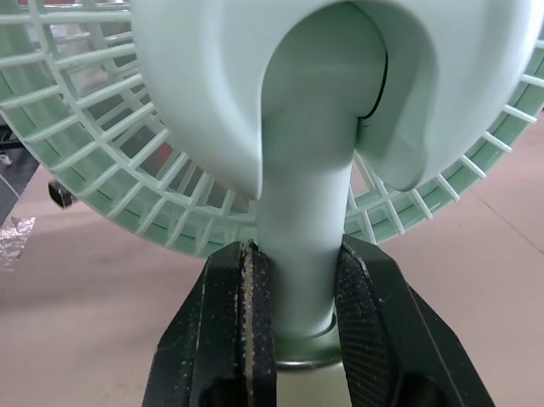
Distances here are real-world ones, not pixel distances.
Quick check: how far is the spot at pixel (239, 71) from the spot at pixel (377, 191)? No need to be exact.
Roughly 7 centimetres
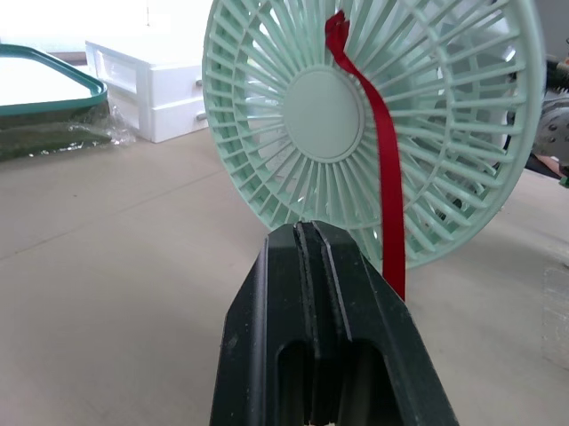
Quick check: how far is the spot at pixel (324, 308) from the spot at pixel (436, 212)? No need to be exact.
Roughly 9 centimetres
